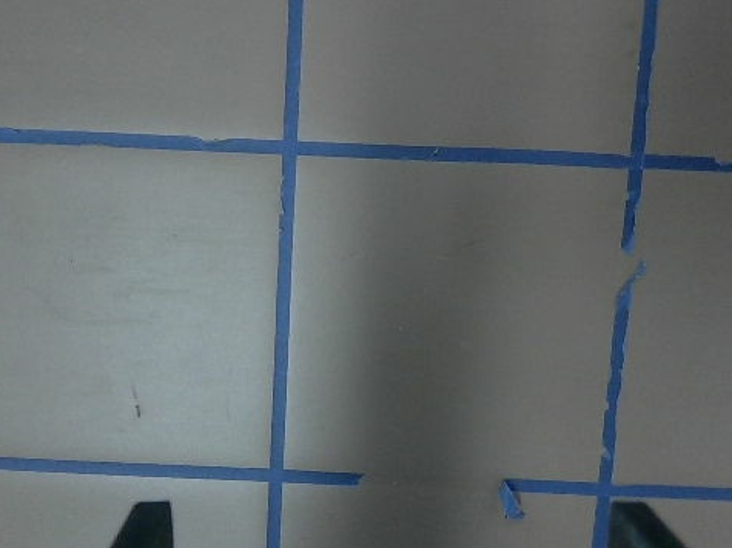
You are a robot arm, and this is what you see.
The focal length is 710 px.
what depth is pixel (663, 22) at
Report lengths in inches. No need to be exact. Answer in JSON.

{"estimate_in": 19}

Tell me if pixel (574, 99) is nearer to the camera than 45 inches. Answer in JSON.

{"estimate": true}

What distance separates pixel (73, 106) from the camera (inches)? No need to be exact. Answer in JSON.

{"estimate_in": 19}

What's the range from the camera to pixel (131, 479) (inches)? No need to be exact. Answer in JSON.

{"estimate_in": 20}

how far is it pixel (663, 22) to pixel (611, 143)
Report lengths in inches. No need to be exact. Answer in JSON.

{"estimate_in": 3}

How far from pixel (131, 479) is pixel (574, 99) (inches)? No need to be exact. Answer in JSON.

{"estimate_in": 16}

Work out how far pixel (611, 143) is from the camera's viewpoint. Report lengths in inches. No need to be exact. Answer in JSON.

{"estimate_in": 20}

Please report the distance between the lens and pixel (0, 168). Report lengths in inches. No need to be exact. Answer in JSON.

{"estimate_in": 19}

